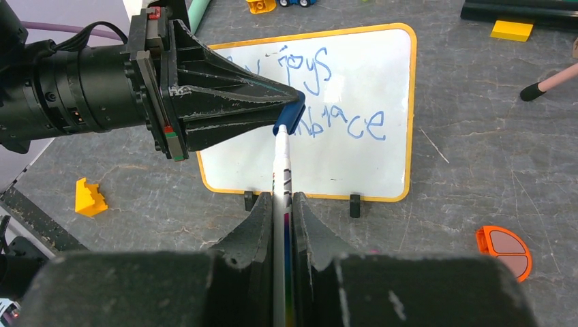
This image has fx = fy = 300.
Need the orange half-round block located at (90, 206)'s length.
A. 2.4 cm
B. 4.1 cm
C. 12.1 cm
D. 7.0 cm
D
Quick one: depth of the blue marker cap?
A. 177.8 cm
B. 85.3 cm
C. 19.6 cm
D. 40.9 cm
C
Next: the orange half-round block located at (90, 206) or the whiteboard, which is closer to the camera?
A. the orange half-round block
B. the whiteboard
B
